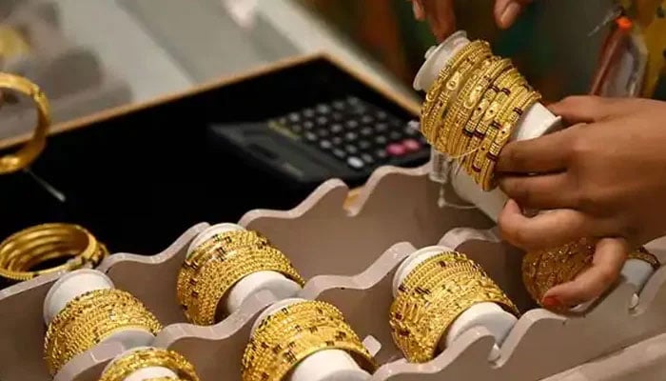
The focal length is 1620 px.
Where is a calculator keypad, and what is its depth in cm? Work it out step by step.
Pixel: (355, 132)
Edges: (273, 121), (427, 148)
Apparent span = √((427 − 273)² + (148 − 121)²) = 156 px
Real span ≈ 11.6 cm
Depth = focal length × real span ÷ apparent span = 1620 × 11.6 ÷ 156 = 120.5 cm
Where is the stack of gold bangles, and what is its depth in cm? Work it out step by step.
Pixel: (476, 109)
Edges: (468, 173), (487, 44)
Apparent span = √((487 − 468)² + (173 − 44)²) = 130 px
Real span ≈ 6.8 cm
Depth = focal length × real span ÷ apparent span = 1620 × 6.8 ÷ 130 = 84.7 cm
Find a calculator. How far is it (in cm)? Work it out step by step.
Pixel: (328, 142)
Edges: (212, 138), (427, 144)
Apparent span = √((427 − 212)² + (144 − 138)²) = 215 px
Real span ≈ 15.9 cm
Depth = focal length × real span ÷ apparent span = 1620 × 15.9 ÷ 215 = 119.8 cm
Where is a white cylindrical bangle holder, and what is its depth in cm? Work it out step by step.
Pixel: (520, 131)
Edges: (444, 40), (505, 200)
Apparent span = √((505 − 444)² + (200 − 40)²) = 171 px
Real span ≈ 9.2 cm
Depth = focal length × real span ÷ apparent span = 1620 × 9.2 ÷ 171 = 87.2 cm
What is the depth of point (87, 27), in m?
1.430
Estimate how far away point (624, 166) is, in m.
0.783
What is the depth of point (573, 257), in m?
0.832
